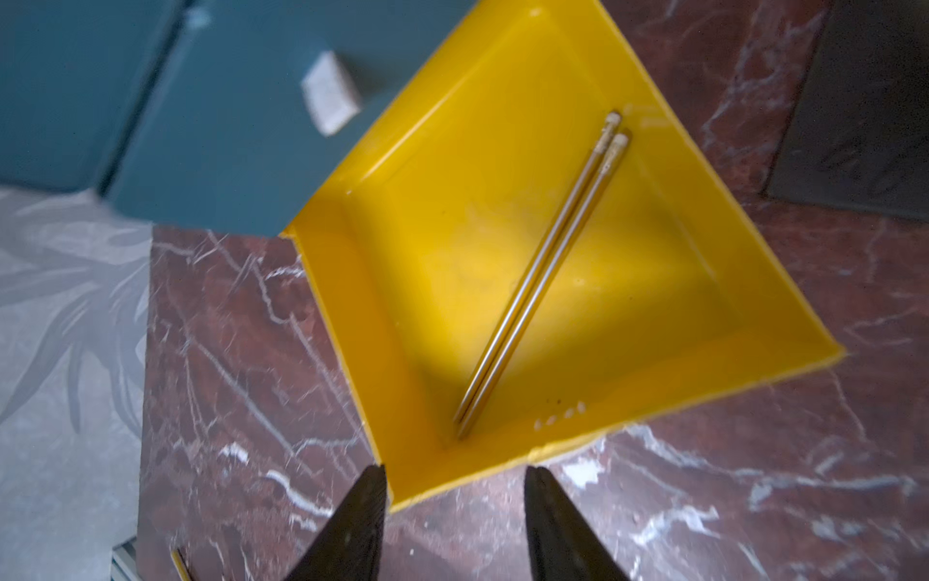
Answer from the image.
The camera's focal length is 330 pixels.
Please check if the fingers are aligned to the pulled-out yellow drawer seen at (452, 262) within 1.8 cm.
yes
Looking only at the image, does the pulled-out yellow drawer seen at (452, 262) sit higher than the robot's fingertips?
yes
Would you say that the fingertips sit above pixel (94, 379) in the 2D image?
no
